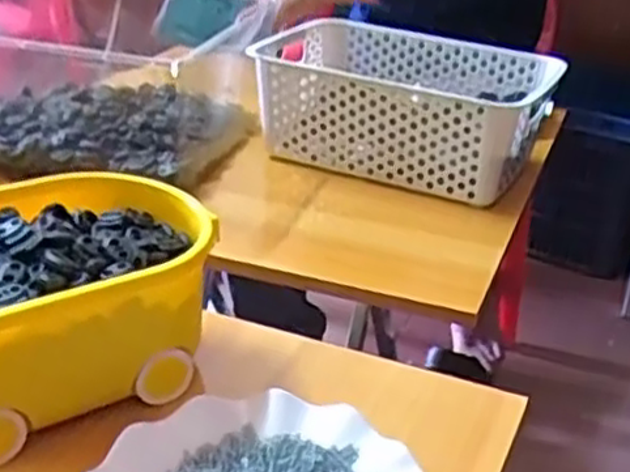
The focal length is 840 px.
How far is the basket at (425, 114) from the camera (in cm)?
93.5
